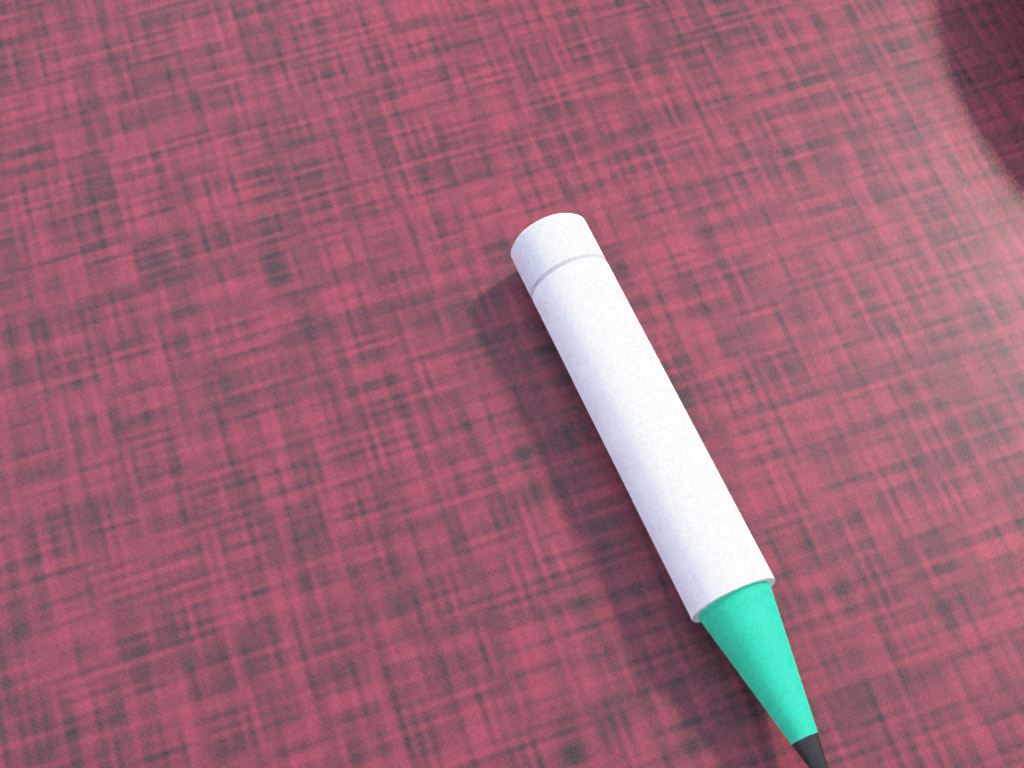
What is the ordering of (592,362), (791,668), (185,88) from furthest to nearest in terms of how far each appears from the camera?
(185,88), (592,362), (791,668)

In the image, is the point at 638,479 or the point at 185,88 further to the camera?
the point at 185,88

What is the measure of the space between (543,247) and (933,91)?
10.0cm

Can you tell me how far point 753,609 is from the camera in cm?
25.4

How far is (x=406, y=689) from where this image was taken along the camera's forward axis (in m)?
0.263

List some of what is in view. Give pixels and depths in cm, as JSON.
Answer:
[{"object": "marker", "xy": [664, 466], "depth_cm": 26.4}]

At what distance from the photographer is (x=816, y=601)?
27.0 centimetres

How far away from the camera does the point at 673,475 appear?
263mm

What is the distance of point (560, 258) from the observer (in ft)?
0.926

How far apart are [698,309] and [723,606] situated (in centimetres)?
6.8

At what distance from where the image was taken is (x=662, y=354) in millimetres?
292

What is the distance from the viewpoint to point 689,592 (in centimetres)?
25.9

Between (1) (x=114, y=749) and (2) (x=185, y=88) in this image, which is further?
(2) (x=185, y=88)

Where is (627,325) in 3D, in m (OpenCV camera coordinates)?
(0.022, -0.011, 0.277)

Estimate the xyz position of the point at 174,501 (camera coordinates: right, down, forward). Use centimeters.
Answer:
(-6.4, 2.2, 27.9)

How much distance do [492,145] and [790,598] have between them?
115mm

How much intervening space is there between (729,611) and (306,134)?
13.8 centimetres

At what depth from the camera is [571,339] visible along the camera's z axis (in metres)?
0.278
